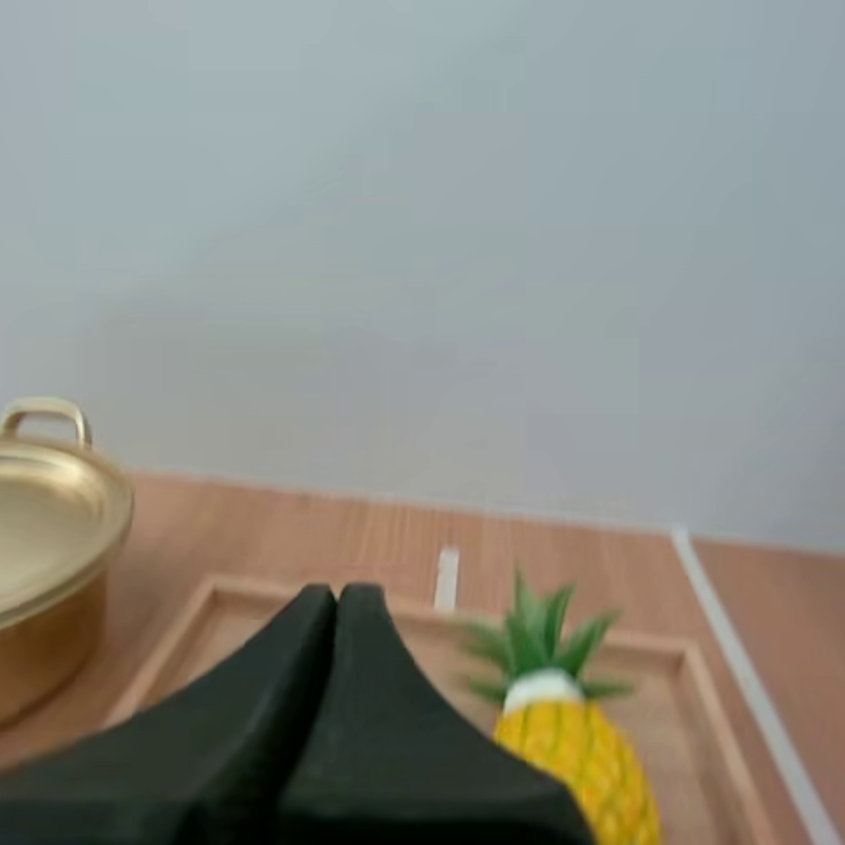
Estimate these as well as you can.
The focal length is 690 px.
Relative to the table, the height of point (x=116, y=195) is 22.4cm.
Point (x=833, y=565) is 0.0cm above the table.
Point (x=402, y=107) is 29.4cm above the table.
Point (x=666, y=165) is 27.6cm above the table.
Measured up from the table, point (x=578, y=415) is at 9.6cm.
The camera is 31.6cm above the table.
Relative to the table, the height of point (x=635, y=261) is 21.4cm.
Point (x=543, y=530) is 0.0cm above the table.
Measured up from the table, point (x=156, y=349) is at 11.2cm.
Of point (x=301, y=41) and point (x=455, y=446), point (x=455, y=446) is lower.
